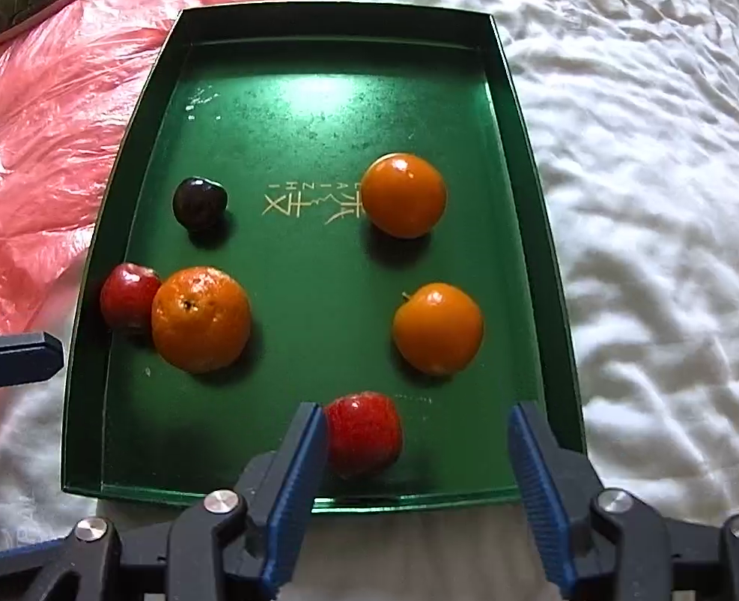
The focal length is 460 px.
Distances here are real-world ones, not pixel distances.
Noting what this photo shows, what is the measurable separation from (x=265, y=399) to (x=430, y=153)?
0.528 ft

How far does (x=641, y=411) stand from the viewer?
19.1cm

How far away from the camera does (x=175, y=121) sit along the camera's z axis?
0.255 metres

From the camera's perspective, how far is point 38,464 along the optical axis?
0.172 m

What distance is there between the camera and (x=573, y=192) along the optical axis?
0.780ft

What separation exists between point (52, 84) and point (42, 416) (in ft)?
0.745

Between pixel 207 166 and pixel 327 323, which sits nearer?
pixel 327 323

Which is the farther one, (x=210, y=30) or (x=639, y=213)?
(x=210, y=30)

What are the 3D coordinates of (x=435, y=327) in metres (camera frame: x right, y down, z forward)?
(0.026, 0.011, 0.184)

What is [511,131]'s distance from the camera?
0.244m

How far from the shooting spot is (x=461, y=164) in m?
0.253

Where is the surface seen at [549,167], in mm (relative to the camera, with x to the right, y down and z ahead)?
(104, -78, 247)

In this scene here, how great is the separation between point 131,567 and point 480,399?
16.8cm

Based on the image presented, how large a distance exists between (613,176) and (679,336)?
0.104m

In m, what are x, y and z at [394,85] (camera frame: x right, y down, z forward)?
(0.014, -0.138, 0.274)

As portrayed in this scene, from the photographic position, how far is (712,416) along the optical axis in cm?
18.7

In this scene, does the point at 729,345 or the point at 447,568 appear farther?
the point at 729,345

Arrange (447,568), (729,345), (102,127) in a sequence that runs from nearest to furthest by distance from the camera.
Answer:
(447,568), (729,345), (102,127)

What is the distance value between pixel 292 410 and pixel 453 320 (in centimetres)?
8.1

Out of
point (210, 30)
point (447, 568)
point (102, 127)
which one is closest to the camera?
point (447, 568)

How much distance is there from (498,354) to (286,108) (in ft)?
0.618

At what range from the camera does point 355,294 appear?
0.722 ft

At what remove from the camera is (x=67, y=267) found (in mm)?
195
